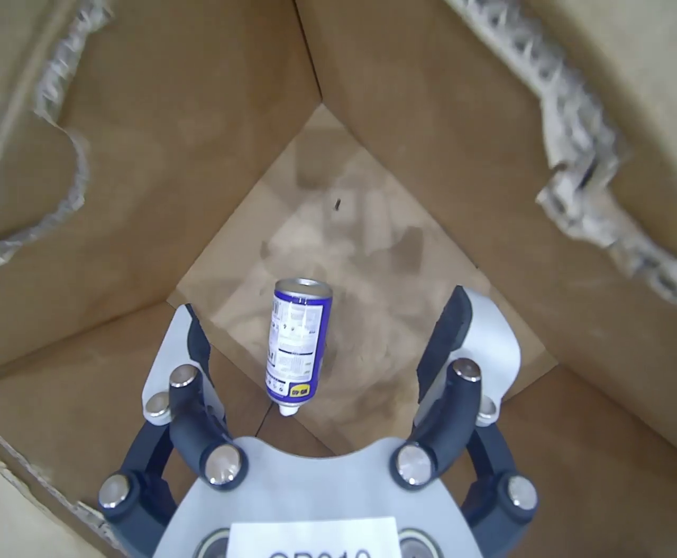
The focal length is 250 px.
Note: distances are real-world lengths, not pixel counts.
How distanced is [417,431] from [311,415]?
0.21 m

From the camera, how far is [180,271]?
0.722 ft

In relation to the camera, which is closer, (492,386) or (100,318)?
(492,386)

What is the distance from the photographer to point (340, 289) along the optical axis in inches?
8.62

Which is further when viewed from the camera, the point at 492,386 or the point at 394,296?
the point at 394,296

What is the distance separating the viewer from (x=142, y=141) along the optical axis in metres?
0.10

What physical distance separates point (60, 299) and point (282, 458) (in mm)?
151

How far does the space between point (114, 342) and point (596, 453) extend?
1.112 ft

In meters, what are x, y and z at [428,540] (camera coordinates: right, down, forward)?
(0.020, 0.054, 0.049)

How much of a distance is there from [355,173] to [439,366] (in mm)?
154

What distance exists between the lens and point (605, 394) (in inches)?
7.03

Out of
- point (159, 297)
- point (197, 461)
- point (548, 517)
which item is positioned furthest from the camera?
point (159, 297)

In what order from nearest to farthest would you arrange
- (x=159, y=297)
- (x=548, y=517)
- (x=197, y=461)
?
(x=197, y=461) < (x=548, y=517) < (x=159, y=297)

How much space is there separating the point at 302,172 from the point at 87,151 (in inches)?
5.32

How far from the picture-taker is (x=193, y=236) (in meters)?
0.19

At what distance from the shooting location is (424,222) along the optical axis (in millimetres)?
197

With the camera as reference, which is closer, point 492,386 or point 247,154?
point 492,386

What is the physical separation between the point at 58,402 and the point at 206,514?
149 mm

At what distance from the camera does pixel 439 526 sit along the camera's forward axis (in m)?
0.05

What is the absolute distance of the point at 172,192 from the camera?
0.454 ft

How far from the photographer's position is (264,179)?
20.5 cm

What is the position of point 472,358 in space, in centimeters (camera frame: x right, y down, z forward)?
(4.5, 2.6, 7.9)

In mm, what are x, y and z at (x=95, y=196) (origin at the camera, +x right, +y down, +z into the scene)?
(-97, -32, 103)
